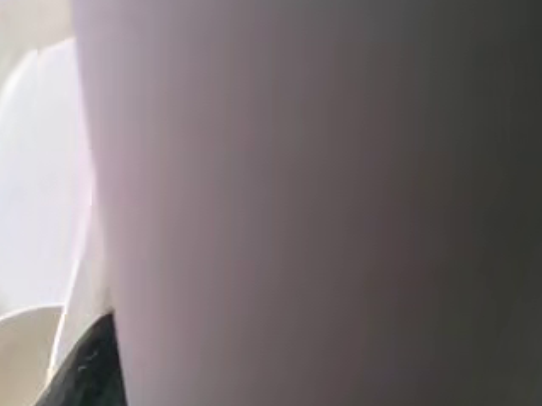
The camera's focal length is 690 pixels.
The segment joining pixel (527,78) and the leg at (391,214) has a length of twelve millimetres.
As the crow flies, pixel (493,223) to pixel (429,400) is fifteen millimetres.
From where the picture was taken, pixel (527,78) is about forty-two millimetres away.
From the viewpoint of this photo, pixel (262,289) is fifty-one millimetres away.
